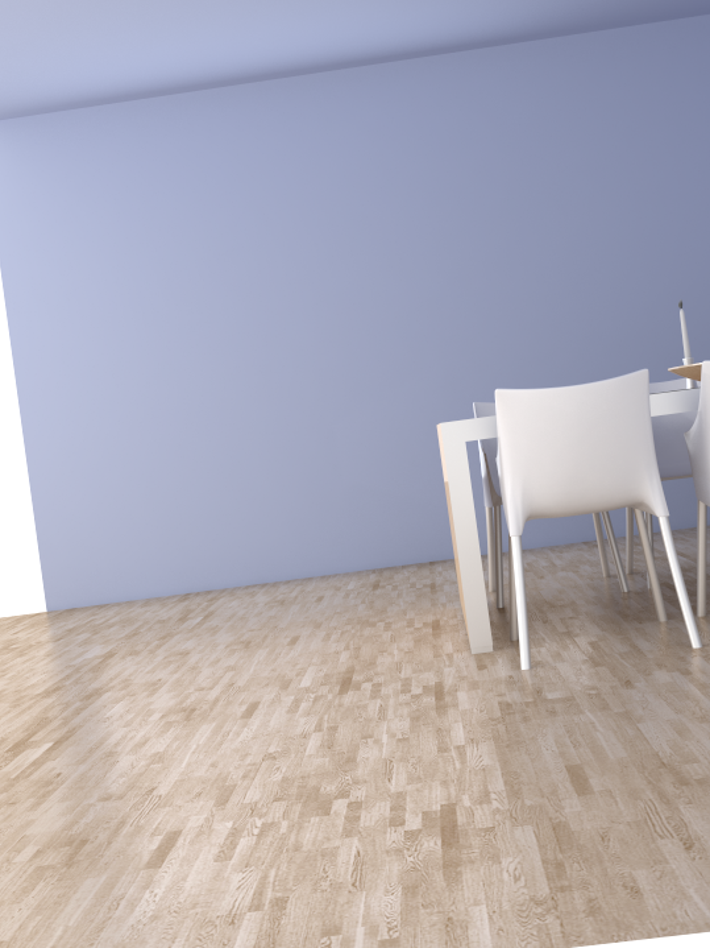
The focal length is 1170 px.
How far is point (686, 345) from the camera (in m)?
4.401
